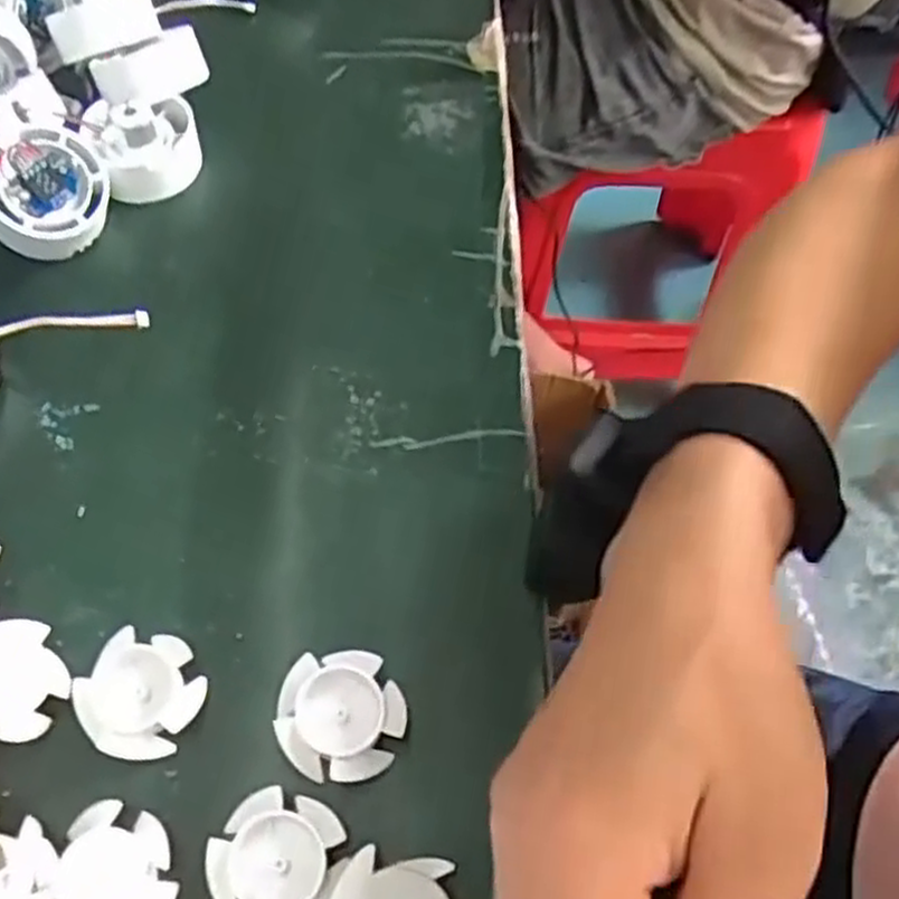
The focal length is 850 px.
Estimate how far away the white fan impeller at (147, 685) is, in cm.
28.5
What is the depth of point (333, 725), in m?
0.268
